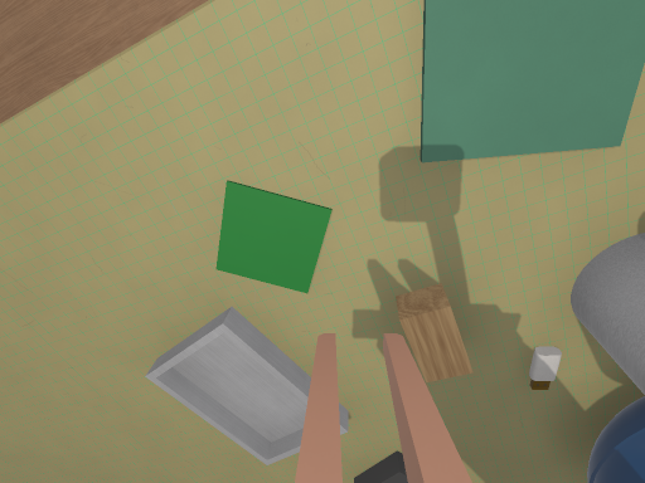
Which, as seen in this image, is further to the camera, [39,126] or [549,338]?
[549,338]

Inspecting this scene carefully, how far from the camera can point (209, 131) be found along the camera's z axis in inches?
7.86

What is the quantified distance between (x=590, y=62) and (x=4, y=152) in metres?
0.343

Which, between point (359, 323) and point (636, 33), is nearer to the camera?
point (636, 33)

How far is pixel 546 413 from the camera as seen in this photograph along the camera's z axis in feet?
0.930

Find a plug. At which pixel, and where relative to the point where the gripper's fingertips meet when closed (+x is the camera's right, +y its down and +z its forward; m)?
[544,367], offset (0.154, 0.065, 0.148)

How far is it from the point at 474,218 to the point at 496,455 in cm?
25.2

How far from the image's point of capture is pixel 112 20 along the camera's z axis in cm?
97.3

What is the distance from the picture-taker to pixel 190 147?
205 mm

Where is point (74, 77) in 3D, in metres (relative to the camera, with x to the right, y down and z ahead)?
(-0.782, -0.519, 1.056)

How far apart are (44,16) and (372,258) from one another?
1323mm

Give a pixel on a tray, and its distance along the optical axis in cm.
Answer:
[239,386], 30.0 cm

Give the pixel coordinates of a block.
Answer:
[432, 333]

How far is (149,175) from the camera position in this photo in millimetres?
216

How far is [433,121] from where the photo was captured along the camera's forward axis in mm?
180

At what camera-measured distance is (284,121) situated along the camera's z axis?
0.633ft

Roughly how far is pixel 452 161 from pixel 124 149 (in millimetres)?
201

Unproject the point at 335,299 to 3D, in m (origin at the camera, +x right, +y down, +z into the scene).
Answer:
(0.010, 0.044, 0.249)

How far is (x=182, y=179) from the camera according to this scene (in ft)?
0.707

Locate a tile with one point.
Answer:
(271, 237)
